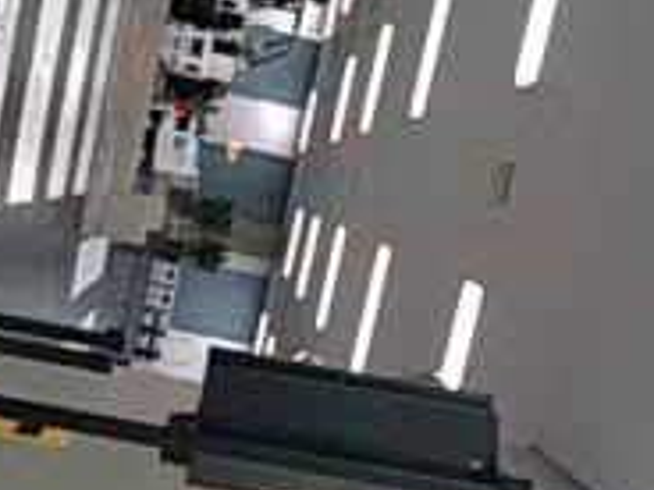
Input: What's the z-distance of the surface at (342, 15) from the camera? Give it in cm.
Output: approximately 907.8cm
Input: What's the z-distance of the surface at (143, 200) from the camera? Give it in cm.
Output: approximately 622.5cm
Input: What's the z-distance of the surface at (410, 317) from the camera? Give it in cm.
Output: approximately 548.4cm
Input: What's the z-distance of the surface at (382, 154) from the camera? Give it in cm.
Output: approximately 757.9cm
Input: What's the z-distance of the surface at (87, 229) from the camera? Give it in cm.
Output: approximately 600.4cm
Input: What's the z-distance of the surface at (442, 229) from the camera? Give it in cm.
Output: approximately 522.0cm
